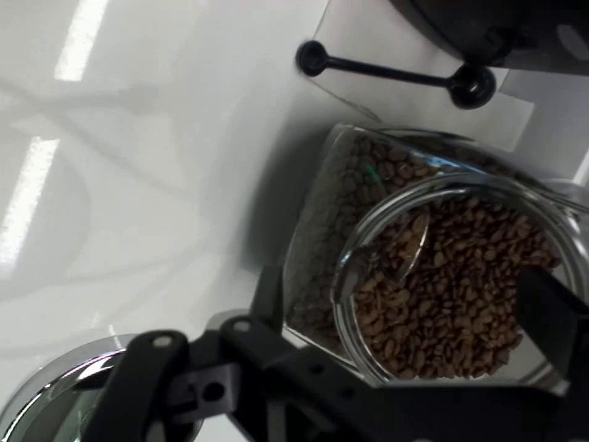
Operator: Give me the depth of the silver spoon at (421, 242). I need it in inches. Use a full sentence.
Robot: The silver spoon at (421, 242) sits 11.1 inches from the camera.
Operator: What's the range from the camera to the point at (99, 110)? I need it in inches. Use a full sentence.
Robot: From the lens, the point at (99, 110) is about 9.4 inches away.
Operator: The point at (142, 255) and the point at (365, 239): which of them is farther from the lens? Use a full sentence.
Robot: Of the point at (142, 255) and the point at (365, 239), the one with the larger depth is the point at (142, 255).
Operator: Determine the distance from the point at (334, 52) to the silver spoon at (421, 242). I need it in inches. Use a full sentence.
Robot: From the point at (334, 52) to the silver spoon at (421, 242) it is 5.5 inches.
Operator: what is distance of the point at (138, 398) to the camera
I need it in inches. Use a full sentence.
Robot: The range from the camera to the point at (138, 398) is 3.6 inches.
